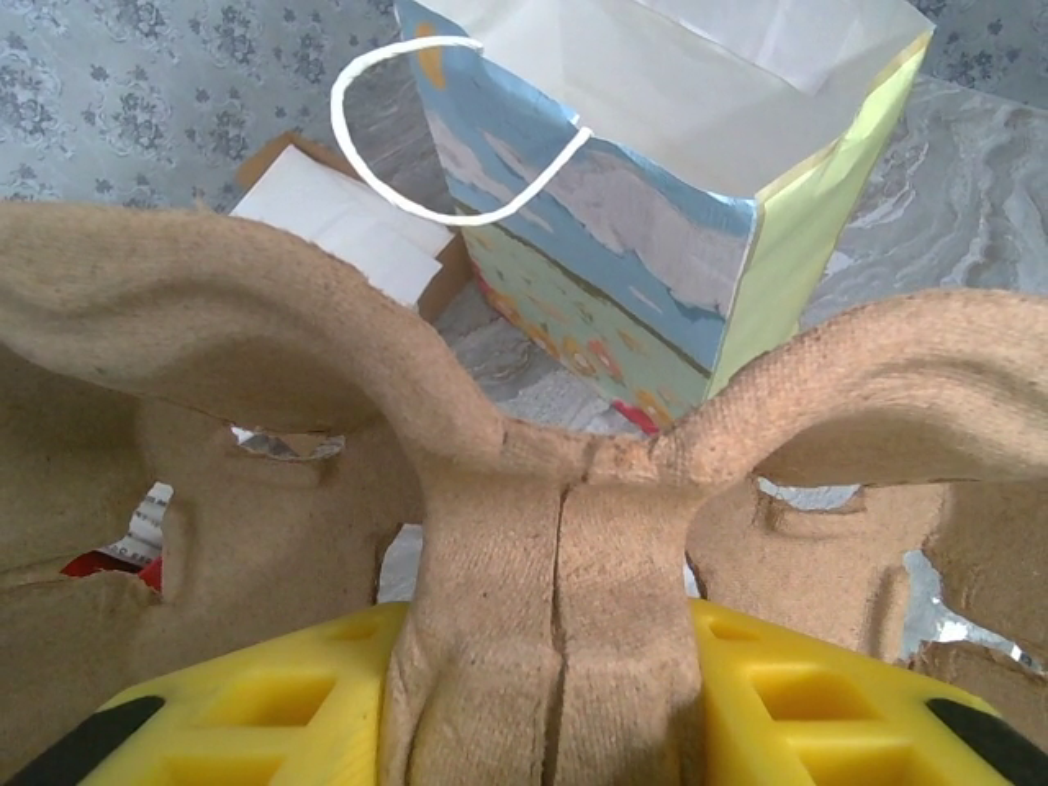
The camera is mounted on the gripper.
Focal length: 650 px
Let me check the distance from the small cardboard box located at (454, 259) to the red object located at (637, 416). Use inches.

About 7.5 in

